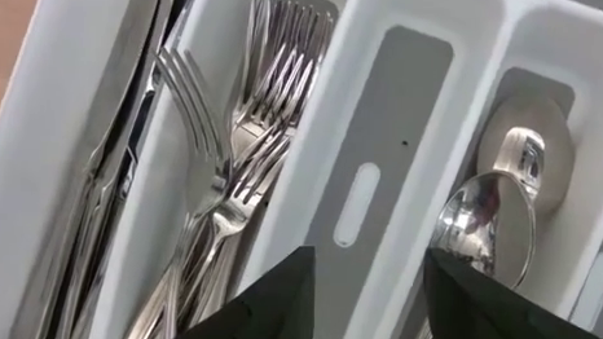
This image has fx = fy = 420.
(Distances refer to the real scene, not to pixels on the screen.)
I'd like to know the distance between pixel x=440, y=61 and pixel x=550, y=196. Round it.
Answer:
3 in
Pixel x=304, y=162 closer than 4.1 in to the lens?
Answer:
nope
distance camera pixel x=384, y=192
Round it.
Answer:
8 in
